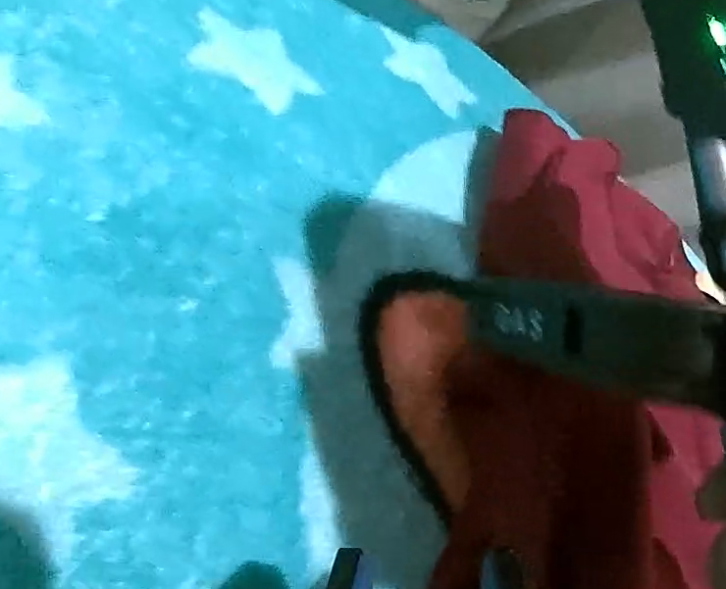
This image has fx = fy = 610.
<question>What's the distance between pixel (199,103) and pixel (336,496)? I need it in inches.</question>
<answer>5.4 in</answer>
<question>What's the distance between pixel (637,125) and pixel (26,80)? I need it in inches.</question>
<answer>14.5 in</answer>
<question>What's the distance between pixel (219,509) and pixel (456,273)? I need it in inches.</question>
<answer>5.0 in</answer>
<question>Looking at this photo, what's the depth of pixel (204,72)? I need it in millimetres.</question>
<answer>205 mm</answer>
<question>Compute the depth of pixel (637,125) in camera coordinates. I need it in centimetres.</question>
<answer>38.1 cm</answer>
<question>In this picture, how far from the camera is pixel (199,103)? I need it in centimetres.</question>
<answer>19.7 cm</answer>
